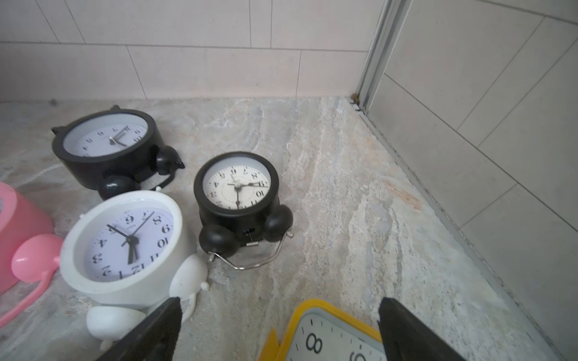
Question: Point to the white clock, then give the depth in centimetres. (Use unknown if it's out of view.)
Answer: 124,243, 16 cm

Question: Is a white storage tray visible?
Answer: no

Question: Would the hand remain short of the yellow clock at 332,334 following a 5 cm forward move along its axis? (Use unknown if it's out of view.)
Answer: no

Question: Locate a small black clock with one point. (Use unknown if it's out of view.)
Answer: 238,187

